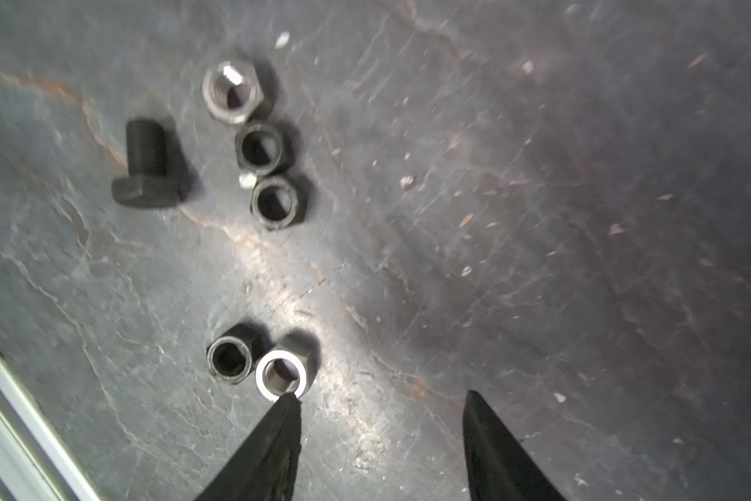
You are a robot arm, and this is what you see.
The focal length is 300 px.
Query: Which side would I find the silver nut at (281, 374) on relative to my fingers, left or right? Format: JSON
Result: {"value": "left"}
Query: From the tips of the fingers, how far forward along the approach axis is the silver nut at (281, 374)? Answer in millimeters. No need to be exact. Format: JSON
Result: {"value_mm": 41}
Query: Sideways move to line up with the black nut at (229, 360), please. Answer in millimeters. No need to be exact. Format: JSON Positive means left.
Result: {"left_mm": 69}
